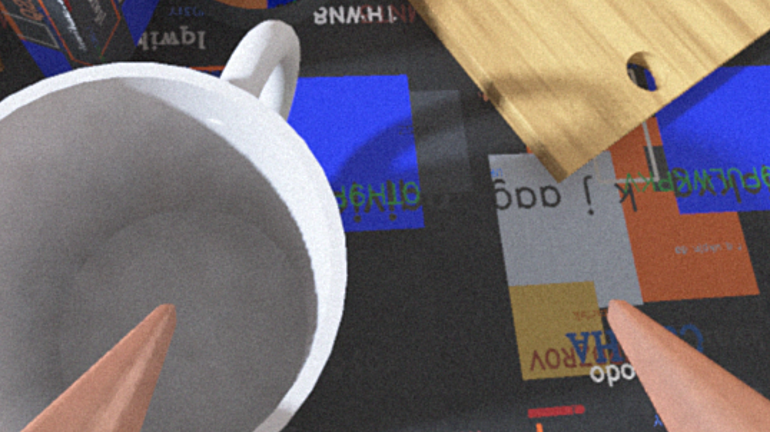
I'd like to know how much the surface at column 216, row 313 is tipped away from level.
0 degrees

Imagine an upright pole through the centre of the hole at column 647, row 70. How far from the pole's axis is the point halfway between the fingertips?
5.8 inches

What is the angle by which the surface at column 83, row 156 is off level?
90 degrees

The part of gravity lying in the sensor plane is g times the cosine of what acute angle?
73 degrees

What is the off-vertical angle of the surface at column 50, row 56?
0 degrees

